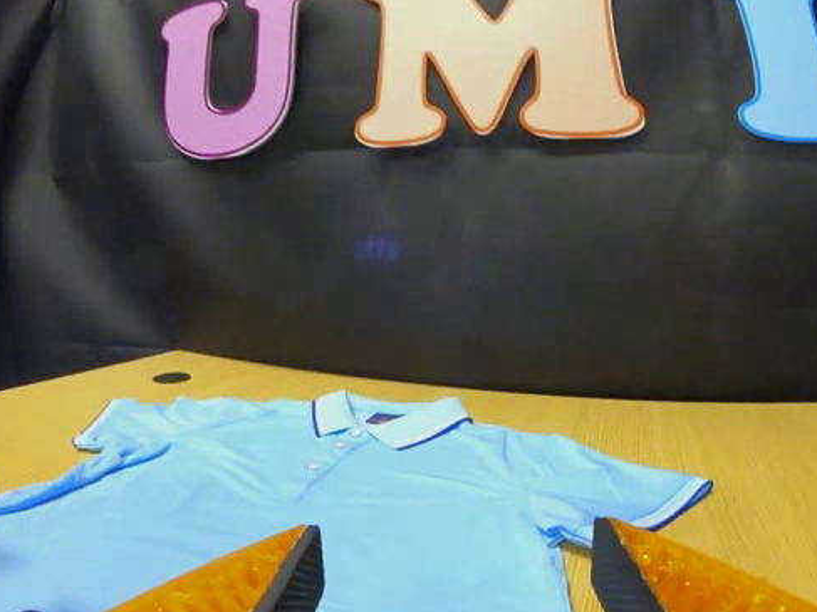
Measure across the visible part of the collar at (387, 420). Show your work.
Physical size ~ 15.2 cm
Edges: (312, 416), (456, 425)
Apparent size = sqrt((456 - 312)**2 + (425 - 416)**2) = 144 px
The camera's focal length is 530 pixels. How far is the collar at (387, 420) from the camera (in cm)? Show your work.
Depth = focal length * physical size / apparent size = 530 * 15.2 / 144 = 55.9 cm
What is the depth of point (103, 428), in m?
0.452
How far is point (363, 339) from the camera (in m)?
0.736
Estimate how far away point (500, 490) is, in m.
0.392
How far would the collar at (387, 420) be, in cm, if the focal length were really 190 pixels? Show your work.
Depth = focal length * physical size / apparent size = 190 * 15.2 / 144 = 20.1 cm
